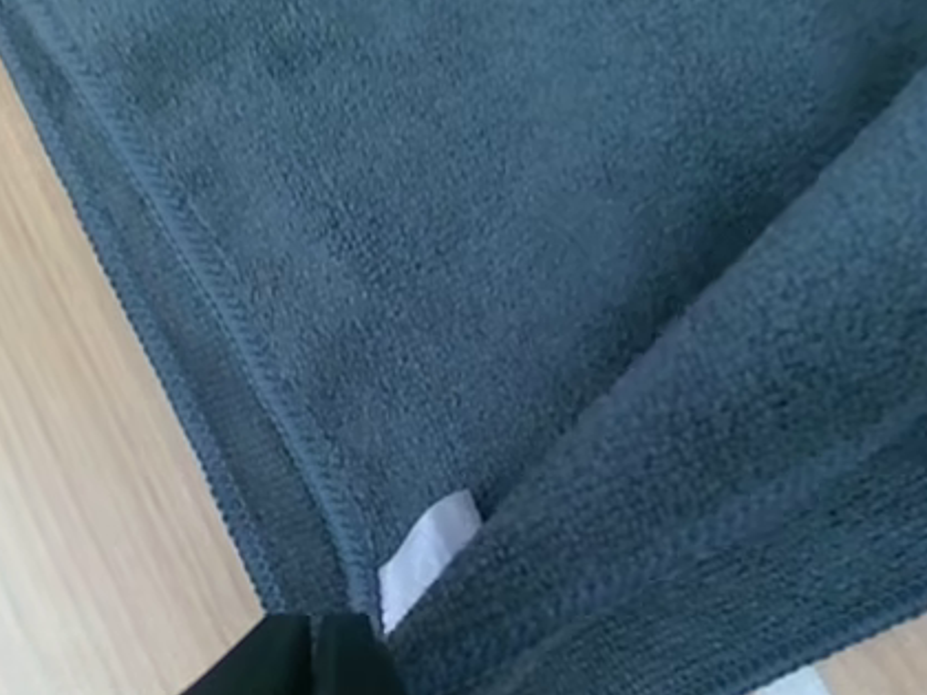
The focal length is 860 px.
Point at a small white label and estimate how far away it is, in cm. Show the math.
Position in the image: (422, 550)
Opposite edges: (379, 607), (471, 497)
Size in pixels = √((471 − 379)² + (607 − 497)²) = 143 px
Physical size ≈ 2.8 cm
Distance = focal length × physical size ÷ size in pixels = 860 × 2.8 ÷ 143 = 16.8 cm
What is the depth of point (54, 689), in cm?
18.3
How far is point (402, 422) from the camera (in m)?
0.17
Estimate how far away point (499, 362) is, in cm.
16.5
